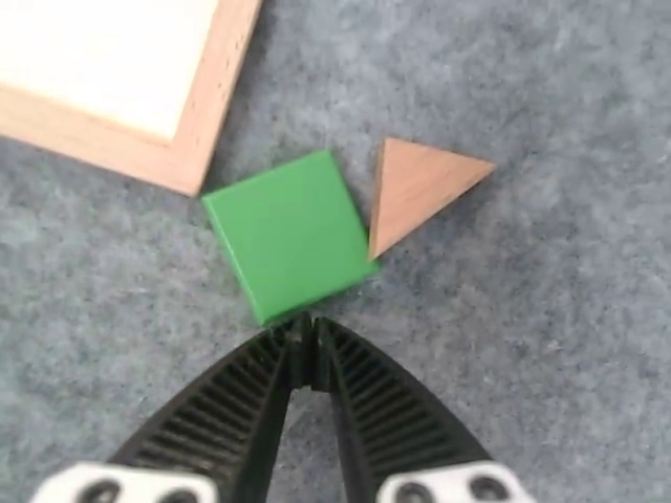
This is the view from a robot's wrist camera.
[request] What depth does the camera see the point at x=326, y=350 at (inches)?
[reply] About 4.4in.
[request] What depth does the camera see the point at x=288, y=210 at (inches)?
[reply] About 4.7in.
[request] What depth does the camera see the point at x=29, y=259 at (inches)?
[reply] About 4.6in.
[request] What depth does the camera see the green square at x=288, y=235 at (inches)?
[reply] About 4.7in.
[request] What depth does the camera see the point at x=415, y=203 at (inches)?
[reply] About 5.0in.
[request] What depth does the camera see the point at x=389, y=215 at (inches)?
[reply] About 5.0in.
